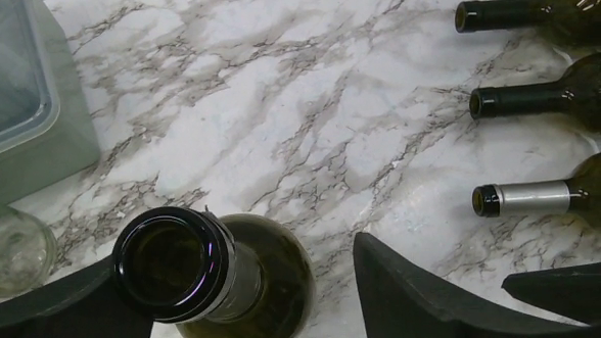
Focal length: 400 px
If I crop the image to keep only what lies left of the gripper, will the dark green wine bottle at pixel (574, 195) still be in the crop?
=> no
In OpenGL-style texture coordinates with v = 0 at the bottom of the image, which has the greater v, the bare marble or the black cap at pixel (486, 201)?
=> the bare marble
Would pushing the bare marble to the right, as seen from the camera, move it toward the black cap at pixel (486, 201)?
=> yes
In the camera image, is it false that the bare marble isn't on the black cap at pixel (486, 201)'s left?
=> yes
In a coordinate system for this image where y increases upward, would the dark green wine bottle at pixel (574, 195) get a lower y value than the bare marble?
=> yes
